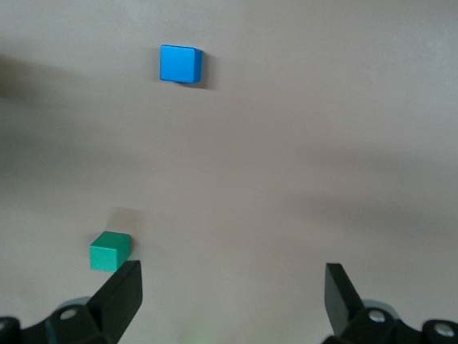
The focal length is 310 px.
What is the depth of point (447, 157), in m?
0.511
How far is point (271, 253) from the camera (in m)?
0.575
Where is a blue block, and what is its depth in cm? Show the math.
Position in the image: (180, 61)
Edge pixels: (160, 62), (201, 66)
Size in pixels = sqrt((201 - 160)^2 + (66 - 62)^2) = 41 px
Actual size: about 5.8 cm
Distance from the camera = focal length * actual size / size in pixels = 310 * 5.8 / 41 = 43.9 cm
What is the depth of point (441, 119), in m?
0.495
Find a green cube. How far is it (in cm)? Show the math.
Position in the image: (111, 248)
Edge pixels: (90, 251), (129, 251)
Size in pixels = 129 - 90 = 39 px
Actual size: about 6.5 cm
Distance from the camera = focal length * actual size / size in pixels = 310 * 6.5 / 39 = 51.7 cm
